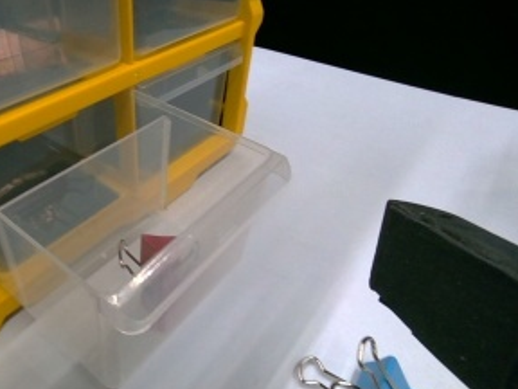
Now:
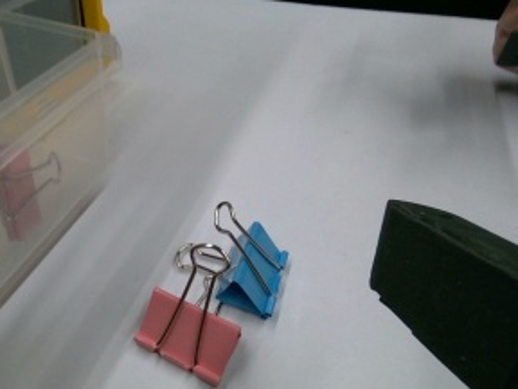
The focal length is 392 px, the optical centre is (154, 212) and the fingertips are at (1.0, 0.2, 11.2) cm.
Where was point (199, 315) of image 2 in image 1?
out of view
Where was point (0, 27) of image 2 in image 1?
[170, 120]
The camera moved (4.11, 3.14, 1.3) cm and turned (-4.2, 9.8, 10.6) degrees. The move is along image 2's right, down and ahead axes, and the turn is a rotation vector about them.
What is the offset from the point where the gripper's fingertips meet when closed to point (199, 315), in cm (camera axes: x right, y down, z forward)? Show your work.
Same point in image 1: out of view, so can't triangulate
Depth by eye ≈ 16.8 cm
Right of the camera = (x - centre x) · depth / focal length = (199 - 154) · 16.8 / 392 = 1.9 cm
Down from the camera = (y - centre y) · depth / focal length = (315 - 212) · 16.8 / 392 = 4.4 cm
Offset = (right, down, depth) - fingertips = (1.9, 4.4, 16.8) - (1.0, 0.2, 11.2) = (0.9, 4.2, 5.6) cm
Between the fingers? no
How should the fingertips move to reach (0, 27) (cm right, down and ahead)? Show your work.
Same point in image 1: (170, 120)
Lens distortion: small
Corrected for the turn = (170, 120) rotated by (4.2, -9.8, -10.6) degrees = (82, 93)
Disparity in x = 82 - 0 = 82 px
Pixels from centre = 82 - 154 = -72 px
Depth = (focal length · move right - pixels from centre · move ahead) / disparity = (392 · 4.11 - (-72) · 1.3) / 82 = (1611.12 - (-93.6)) / 82 = 1704.72 / 82 = 20.8 cm
Right of the camera = (x - centre x) · depth / focal length = (0 - 154) · 20.8 / 392 = -8.2 cm
Down from the camera = (y - centre y) · depth / focal length = (27 - 212) · 20.8 / 392 = -9.8 cm
Offset = (right, down, depth) - fingertips = (-8.2, -9.8, 20.8) - (1.0, 0.2, 11.2) = (-9.2, -10.0, 9.6) cm
Between the fingers? no
